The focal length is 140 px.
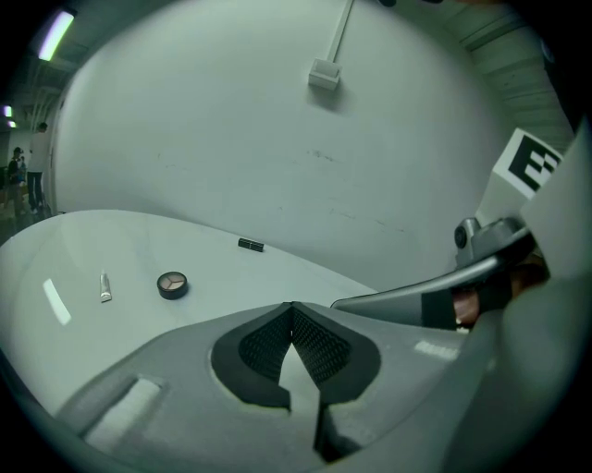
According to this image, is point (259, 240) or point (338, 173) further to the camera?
point (259, 240)

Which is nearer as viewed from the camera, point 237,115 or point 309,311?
point 309,311

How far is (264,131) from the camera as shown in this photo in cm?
35.9

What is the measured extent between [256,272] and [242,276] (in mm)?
36

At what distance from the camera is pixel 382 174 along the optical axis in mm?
397

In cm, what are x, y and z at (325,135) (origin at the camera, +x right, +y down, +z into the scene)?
(9.4, -30.3, 36.3)

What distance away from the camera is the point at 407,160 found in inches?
14.89

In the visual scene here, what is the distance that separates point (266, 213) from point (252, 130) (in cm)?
26.5

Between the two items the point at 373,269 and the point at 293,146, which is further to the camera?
the point at 373,269

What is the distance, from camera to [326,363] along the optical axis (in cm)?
6.2

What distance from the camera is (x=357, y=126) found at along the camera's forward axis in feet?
1.15

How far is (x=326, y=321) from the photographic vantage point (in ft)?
0.24

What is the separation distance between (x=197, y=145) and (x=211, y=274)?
1.395 ft

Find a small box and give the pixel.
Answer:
(324,74)

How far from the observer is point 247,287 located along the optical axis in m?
0.26

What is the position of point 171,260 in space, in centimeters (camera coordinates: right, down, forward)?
(-26.4, 5.3, 24.2)

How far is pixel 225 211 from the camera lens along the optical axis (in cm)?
43.0
